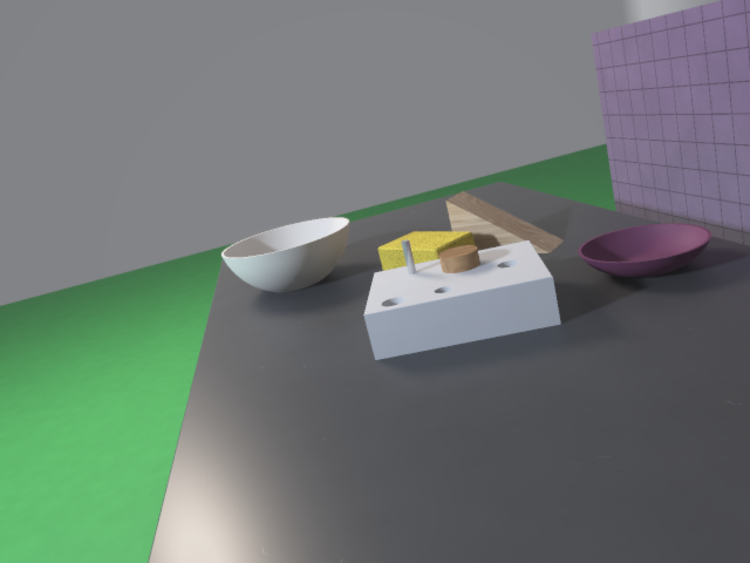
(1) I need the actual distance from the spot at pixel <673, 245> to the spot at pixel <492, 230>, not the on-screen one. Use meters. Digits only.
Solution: 0.209
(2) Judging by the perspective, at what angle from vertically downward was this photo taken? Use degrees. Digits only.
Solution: 74
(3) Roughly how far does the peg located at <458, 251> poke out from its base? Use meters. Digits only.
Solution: 0.016
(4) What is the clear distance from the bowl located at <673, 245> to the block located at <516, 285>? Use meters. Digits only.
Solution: 0.041
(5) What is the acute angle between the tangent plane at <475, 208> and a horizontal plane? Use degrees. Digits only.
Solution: 31
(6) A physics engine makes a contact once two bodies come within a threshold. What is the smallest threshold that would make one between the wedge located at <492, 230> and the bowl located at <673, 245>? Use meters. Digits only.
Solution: 0.082
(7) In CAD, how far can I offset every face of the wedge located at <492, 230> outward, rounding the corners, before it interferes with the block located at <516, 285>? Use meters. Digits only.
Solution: 0.091
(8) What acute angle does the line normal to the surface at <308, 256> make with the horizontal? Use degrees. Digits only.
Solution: 21
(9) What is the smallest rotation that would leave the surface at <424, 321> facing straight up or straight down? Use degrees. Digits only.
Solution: 90
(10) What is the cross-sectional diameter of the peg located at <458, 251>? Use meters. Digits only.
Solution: 0.037
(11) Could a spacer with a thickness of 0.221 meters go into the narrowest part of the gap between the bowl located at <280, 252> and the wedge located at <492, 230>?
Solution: no
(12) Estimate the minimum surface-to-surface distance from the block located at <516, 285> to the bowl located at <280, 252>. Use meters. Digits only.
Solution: 0.151
